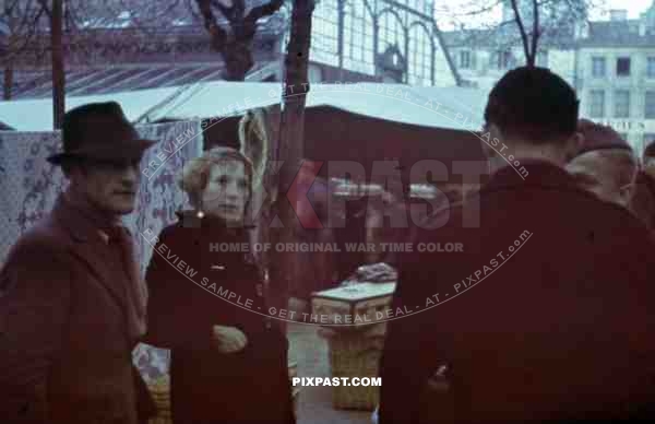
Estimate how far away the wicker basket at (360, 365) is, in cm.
285.2
